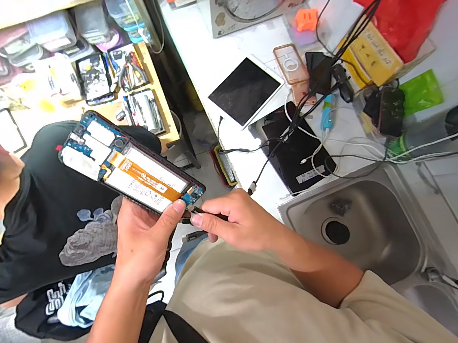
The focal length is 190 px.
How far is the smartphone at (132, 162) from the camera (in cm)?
23.9
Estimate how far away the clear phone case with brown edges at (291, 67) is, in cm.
68.2
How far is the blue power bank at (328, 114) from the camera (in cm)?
63.4
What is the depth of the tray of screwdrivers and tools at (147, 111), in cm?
73.8
